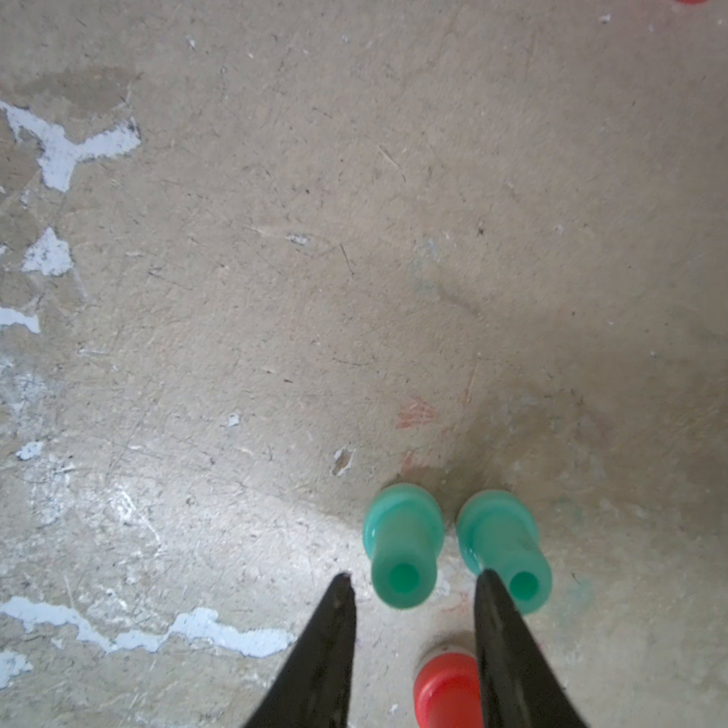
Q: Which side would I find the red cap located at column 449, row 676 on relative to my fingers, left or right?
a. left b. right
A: b
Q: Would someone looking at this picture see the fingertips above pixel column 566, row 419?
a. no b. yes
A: a
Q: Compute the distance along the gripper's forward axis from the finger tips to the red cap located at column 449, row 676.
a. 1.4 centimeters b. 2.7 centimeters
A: a
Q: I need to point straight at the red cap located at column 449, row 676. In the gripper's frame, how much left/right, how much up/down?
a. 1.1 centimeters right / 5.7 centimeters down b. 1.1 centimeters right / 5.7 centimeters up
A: a
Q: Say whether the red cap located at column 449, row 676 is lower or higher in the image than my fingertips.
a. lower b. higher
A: a
